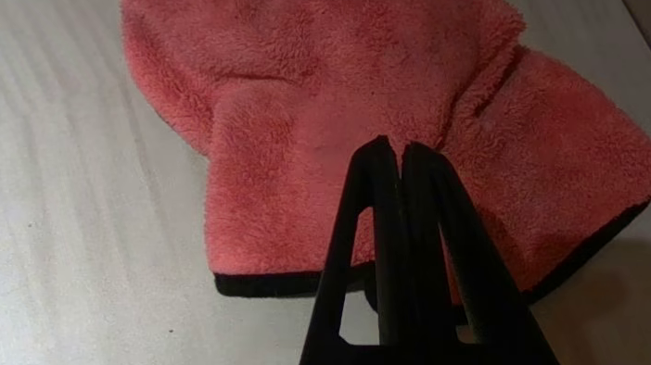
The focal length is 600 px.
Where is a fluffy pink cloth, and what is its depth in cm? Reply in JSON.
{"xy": [374, 92], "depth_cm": 19.5}
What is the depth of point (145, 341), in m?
0.225
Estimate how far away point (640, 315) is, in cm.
23.2
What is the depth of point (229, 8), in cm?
21.4
